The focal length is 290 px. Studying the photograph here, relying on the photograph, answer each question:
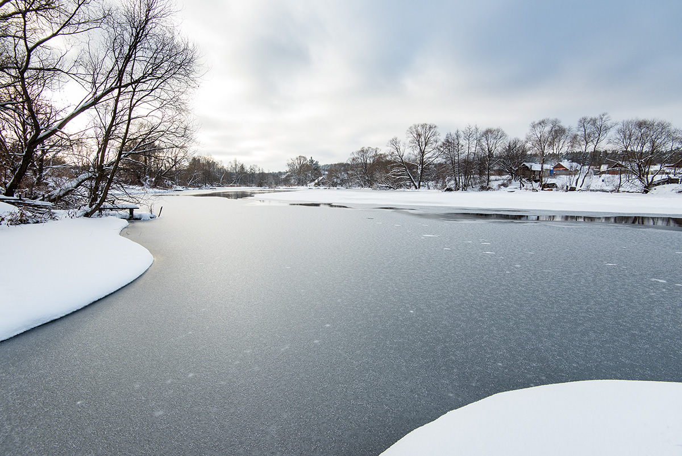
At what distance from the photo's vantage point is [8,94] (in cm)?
785

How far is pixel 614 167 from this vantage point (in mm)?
44062

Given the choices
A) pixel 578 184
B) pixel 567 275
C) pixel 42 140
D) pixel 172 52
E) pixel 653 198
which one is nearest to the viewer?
pixel 567 275

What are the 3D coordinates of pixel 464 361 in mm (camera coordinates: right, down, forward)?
(1099, 1187, 2600)

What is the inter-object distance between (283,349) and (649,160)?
171 ft

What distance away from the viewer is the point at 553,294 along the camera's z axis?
419 cm

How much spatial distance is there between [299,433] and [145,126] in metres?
13.1

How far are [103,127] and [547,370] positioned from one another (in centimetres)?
1411

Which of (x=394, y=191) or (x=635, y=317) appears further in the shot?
(x=394, y=191)

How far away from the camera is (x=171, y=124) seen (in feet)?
36.6

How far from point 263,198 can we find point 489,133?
40940 mm

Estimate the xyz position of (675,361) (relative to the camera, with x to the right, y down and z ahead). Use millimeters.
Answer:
(2934, 1172, 2566)

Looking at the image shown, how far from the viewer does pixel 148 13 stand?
9.67 meters

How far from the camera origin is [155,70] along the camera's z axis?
10.4 m

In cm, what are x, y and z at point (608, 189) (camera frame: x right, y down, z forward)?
(3613, -521, 3944)

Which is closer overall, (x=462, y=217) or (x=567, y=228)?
(x=567, y=228)

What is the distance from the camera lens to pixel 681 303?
3842 millimetres

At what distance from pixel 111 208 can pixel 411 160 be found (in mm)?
46036

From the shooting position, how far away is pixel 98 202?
11.1 metres

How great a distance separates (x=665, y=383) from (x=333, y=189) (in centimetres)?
5296

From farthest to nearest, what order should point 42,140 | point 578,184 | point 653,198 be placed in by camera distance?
point 578,184, point 653,198, point 42,140

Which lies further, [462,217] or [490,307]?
[462,217]

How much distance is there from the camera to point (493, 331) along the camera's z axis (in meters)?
3.13
